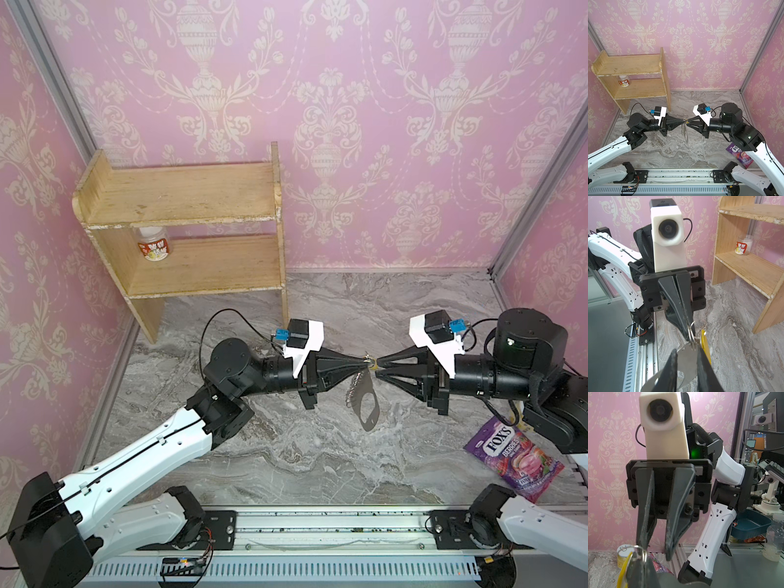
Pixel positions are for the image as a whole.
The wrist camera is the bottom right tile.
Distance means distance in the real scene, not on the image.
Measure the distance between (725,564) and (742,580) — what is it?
0.269 ft

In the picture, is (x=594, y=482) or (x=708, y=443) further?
(x=594, y=482)

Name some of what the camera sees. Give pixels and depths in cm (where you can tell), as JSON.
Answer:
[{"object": "yellow can", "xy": [620, 556], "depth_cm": 54.6}, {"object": "small yellow key tag", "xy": [621, 577]}]

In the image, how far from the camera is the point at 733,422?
0.70 m

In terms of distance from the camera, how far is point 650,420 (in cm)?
12.8

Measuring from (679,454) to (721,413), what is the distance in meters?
0.59

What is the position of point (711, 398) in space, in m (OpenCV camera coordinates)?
(0.098, -0.359, 0.647)

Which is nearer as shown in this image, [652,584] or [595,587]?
[652,584]

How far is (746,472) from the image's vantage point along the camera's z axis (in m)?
0.47

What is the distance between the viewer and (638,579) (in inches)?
2.84

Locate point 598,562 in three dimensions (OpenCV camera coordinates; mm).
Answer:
(-369, 292, 561)

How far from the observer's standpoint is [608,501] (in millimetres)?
638

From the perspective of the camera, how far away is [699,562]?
0.44 metres

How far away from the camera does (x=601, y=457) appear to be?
1.899ft

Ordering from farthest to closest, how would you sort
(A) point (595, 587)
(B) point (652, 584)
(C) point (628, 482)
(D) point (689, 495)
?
(A) point (595, 587) → (C) point (628, 482) → (D) point (689, 495) → (B) point (652, 584)

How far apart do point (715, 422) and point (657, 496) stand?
597mm

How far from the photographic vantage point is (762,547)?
90.9 cm

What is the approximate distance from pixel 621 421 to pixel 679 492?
57.6 centimetres
